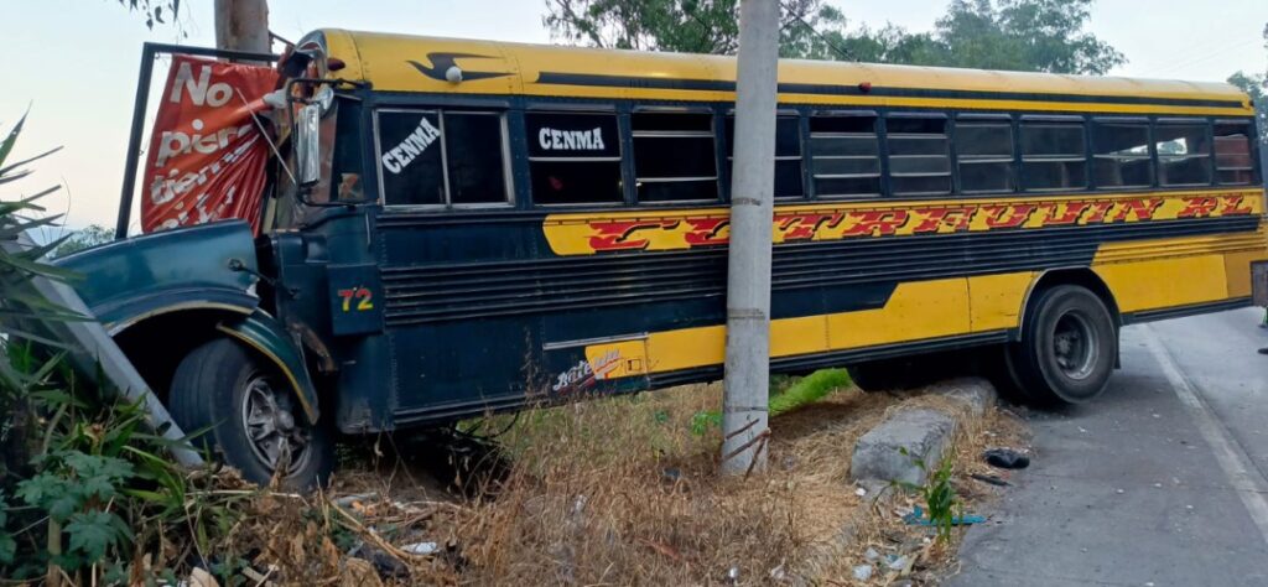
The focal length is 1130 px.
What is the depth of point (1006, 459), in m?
7.91
